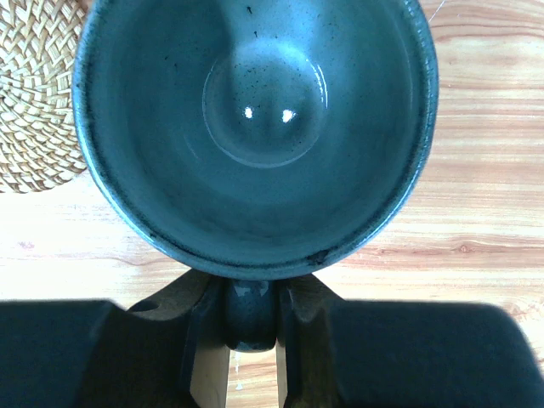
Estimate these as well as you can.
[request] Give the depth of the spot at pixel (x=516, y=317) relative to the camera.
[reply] About 23.6 cm.
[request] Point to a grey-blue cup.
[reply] (x=255, y=127)
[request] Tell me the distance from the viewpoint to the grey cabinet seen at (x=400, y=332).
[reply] No grey cabinet in view.
